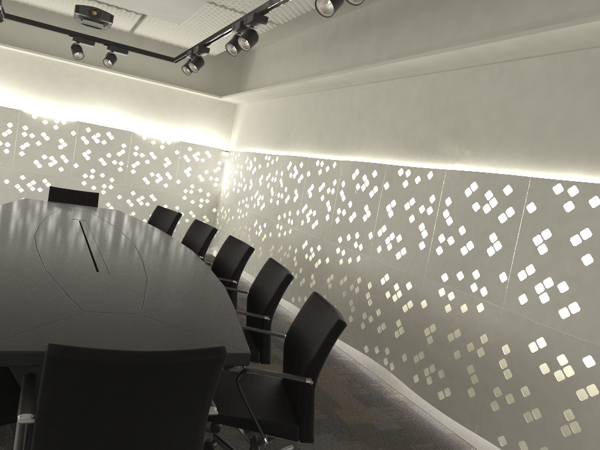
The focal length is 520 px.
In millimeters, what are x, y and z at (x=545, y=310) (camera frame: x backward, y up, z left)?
(-2318, -380, -1096)

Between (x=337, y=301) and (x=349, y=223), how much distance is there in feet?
1.94

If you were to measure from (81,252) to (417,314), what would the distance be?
6.24 feet

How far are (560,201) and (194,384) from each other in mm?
1857

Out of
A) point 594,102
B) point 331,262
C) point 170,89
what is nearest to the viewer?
point 594,102

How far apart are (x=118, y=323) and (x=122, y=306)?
19 centimetres

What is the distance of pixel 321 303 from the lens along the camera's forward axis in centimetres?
205

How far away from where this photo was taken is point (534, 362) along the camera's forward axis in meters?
2.35

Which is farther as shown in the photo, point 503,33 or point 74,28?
point 74,28

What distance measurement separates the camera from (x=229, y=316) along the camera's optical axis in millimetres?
1930

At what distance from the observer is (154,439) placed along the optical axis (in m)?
1.29

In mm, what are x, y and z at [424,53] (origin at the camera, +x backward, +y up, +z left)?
(-2995, 988, -718)

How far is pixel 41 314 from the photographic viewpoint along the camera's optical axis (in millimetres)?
1589

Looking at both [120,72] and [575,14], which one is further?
[120,72]

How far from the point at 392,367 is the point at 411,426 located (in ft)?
1.86

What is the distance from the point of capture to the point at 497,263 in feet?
8.59

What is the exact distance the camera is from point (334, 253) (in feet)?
13.3

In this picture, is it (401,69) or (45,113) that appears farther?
(45,113)

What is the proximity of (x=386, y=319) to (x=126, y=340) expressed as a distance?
215cm

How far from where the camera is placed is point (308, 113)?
489 centimetres

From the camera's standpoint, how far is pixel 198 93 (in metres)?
6.40

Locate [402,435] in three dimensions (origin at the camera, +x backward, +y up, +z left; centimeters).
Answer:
(-268, -109, -53)

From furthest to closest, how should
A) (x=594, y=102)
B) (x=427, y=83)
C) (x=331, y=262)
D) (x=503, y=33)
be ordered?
1. (x=331, y=262)
2. (x=427, y=83)
3. (x=503, y=33)
4. (x=594, y=102)
